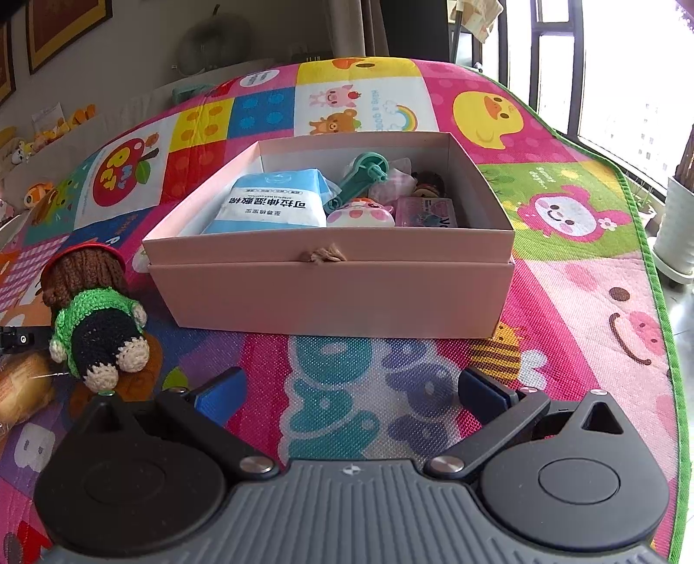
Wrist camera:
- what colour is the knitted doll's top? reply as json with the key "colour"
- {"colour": "green"}
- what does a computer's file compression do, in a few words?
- makes files take up less space
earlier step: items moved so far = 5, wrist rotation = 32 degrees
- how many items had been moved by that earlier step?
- 5 items
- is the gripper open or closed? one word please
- open
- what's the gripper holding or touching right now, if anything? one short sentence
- the gripper isn't holding anything.
- Which of these is closer to the viewer: the crocheted doll at pixel <93, 313> or the spot at pixel <427, 213>? Answer in a sentence.
- It looks like the crocheted doll is nearer.
